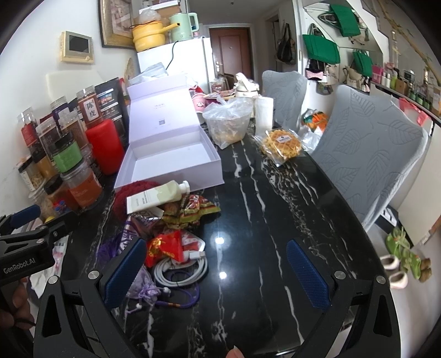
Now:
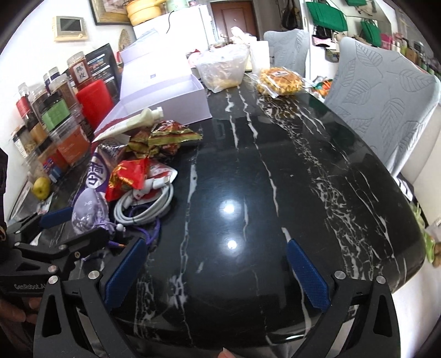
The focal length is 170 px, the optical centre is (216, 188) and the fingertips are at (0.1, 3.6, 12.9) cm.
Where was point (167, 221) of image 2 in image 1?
[202, 283]
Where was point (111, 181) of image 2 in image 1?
[151, 251]
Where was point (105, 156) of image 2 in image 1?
[138, 224]
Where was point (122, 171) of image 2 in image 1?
[163, 246]
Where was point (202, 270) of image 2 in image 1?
[235, 316]
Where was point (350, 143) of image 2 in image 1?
[336, 212]
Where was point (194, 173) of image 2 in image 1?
[218, 245]
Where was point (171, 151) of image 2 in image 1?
[197, 223]
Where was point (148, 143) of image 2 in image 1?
[179, 218]
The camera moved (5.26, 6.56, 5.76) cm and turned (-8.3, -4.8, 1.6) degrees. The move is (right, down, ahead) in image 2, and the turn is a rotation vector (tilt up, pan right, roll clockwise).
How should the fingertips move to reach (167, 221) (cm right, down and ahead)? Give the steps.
Same point in image 1: (202, 283)
Lens distortion: large, but it has little effect on this depth
With the camera's turn undone = (202, 283) rotated by (8.3, 4.8, -1.6) degrees = (219, 253)
Parallax in x = 219 - 167 = 52 px
Pixels from centre = 219 - 216 = 3 px
Depth = (focal length * move right - pixels from centre * move ahead) / parallax = (170 * 5.26 - 3 * 5.76) / 52 = (894.2 - 17.28) / 52 = 876.92 / 52 = 16.9 cm
Right of the camera ≈ -5.2 cm
Down from the camera ≈ 3.5 cm
Offset = (right, down, depth) - fingertips = (-5.2, 3.5, 16.9) - (0.1, 3.6, 12.9) = (-5.3, -0.1, 4.0) cm
Between the fingers? no
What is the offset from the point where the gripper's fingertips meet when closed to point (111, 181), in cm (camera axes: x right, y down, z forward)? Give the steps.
Same point in image 1: (151, 251)
Lens distortion: too large to triangulate
Depth by eye ≈ 17.1 cm
Right of the camera ≈ -12.3 cm
Down from the camera ≈ -0.8 cm
Offset = (right, down, depth) - fingertips = (-12.3, -0.8, 17.1) - (0.1, 3.6, 12.9) = (-12.4, -4.4, 4.2) cm
Between the fingers? no
